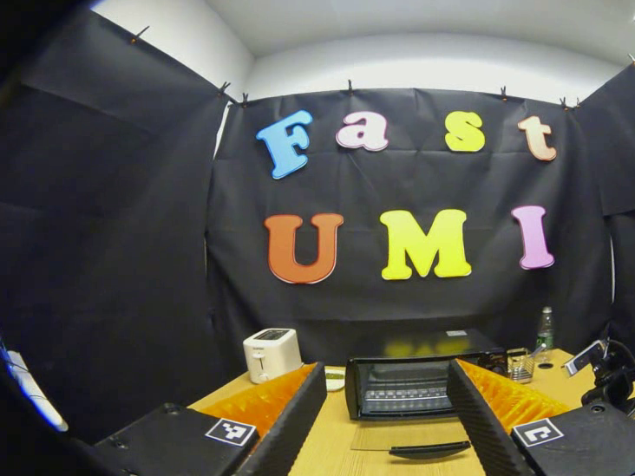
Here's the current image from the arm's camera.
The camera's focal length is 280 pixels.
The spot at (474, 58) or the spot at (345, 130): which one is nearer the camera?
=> The spot at (345, 130) is closest.
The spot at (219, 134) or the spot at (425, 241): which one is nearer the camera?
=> The spot at (425, 241) is closest.
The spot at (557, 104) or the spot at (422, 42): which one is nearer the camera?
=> The spot at (557, 104) is closest.
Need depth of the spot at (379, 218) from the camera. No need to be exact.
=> It's about 97 cm away.
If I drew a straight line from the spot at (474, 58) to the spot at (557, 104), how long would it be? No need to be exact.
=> I'd say 93 cm.
